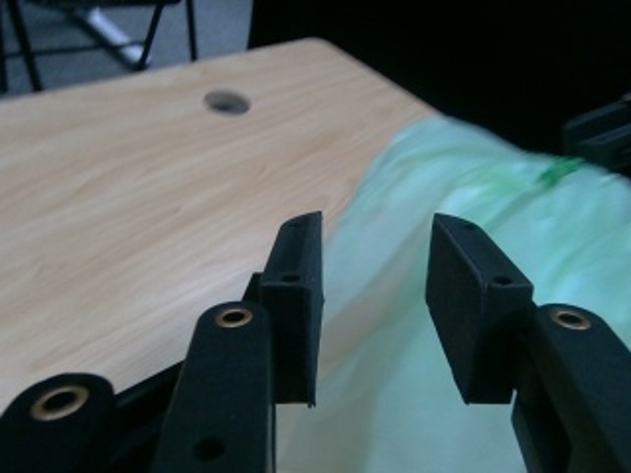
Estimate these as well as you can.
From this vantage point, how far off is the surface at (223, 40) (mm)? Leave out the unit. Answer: 1873
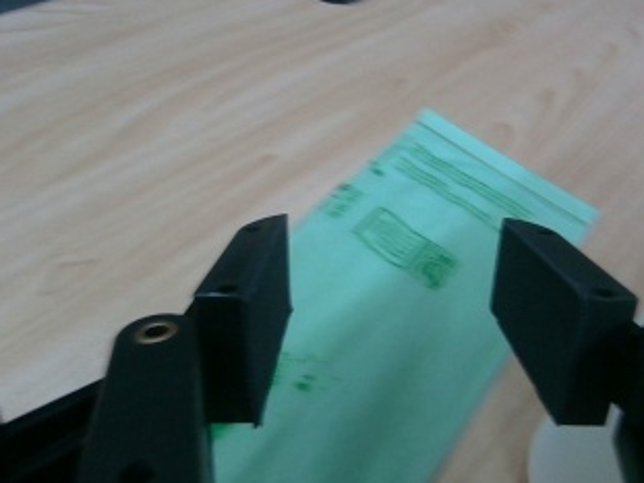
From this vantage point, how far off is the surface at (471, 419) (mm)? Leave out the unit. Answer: 155
